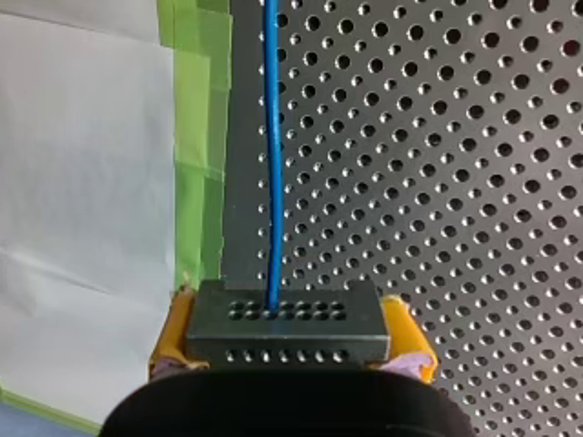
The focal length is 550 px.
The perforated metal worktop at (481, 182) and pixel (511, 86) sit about 2.4 in from each other.
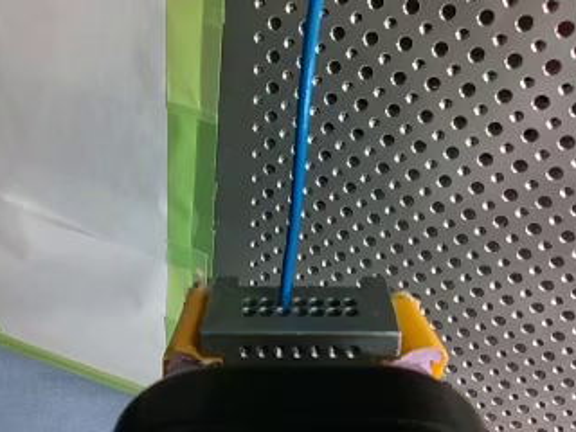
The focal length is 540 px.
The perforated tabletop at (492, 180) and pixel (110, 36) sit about 10.9 in from each other.
